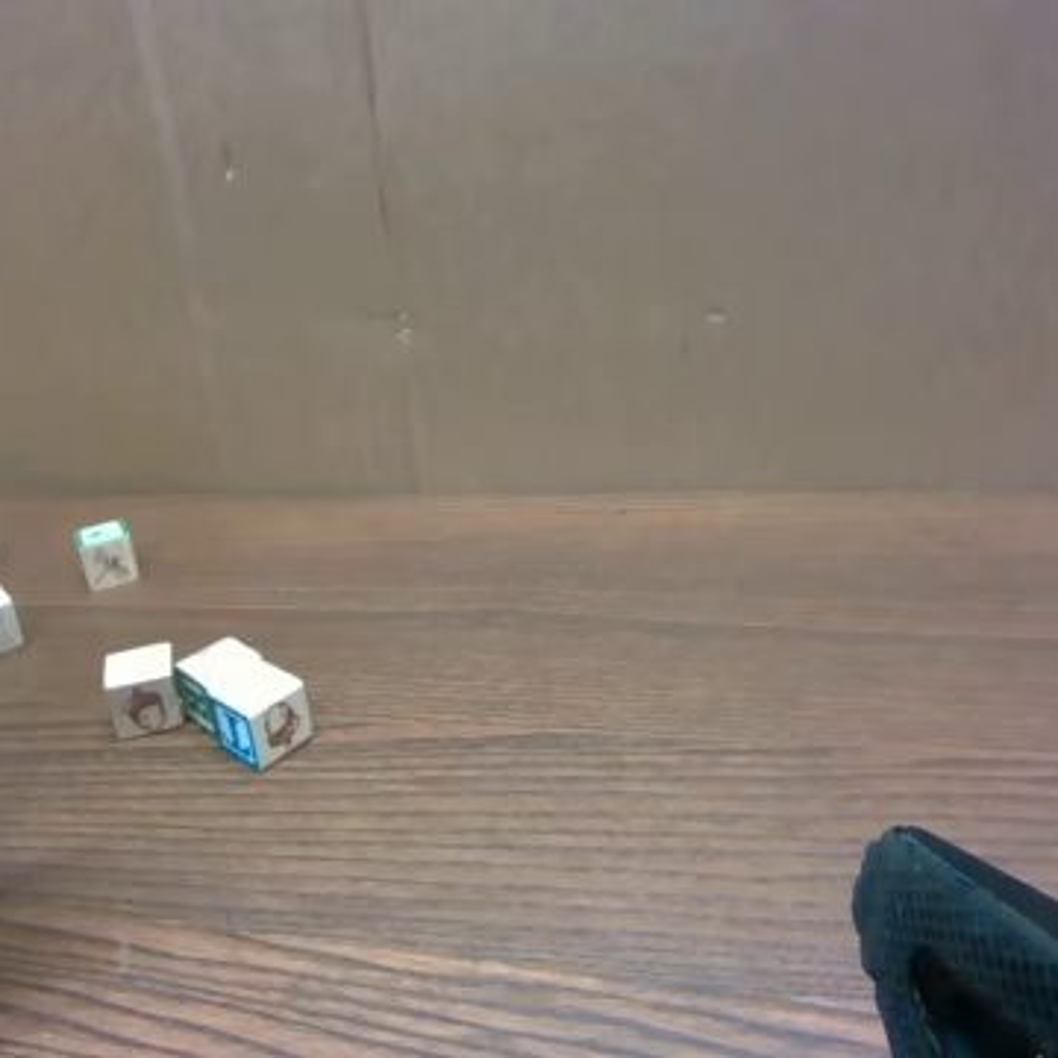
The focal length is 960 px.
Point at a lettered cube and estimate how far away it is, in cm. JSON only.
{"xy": [260, 700], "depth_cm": 40.0}
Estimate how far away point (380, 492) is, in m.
0.67
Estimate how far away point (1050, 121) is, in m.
0.48
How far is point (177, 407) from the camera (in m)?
0.68
